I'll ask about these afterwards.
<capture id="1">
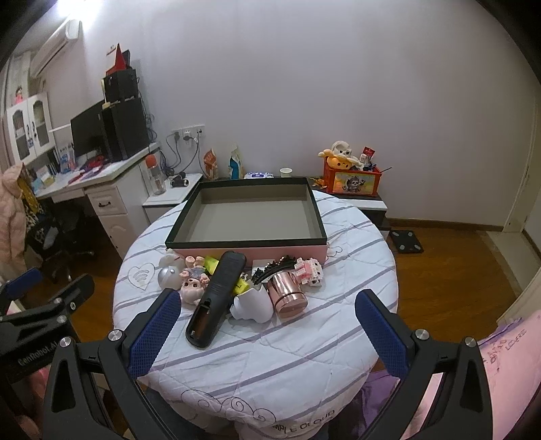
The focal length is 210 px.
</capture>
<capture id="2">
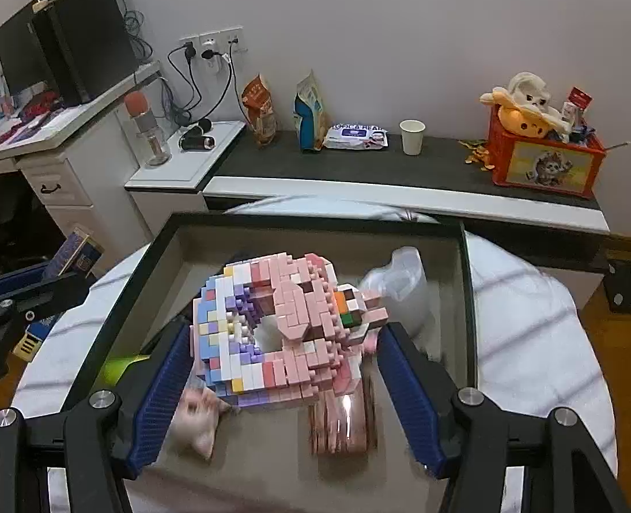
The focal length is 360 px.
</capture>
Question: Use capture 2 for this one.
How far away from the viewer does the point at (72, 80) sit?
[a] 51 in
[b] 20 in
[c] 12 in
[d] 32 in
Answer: d

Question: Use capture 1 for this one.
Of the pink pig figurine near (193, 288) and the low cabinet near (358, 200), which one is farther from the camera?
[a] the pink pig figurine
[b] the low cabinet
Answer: b

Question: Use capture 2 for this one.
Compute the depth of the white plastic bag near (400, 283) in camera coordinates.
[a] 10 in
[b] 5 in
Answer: a

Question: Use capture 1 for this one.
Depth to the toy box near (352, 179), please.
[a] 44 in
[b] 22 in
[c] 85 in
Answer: a

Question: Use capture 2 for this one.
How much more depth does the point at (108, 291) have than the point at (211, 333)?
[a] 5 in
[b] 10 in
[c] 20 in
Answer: b

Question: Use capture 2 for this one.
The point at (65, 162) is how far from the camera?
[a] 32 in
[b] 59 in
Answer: a

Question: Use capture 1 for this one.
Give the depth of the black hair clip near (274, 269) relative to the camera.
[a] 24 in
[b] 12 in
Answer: b

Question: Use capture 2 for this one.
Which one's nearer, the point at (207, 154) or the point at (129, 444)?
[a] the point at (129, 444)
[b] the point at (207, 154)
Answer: a

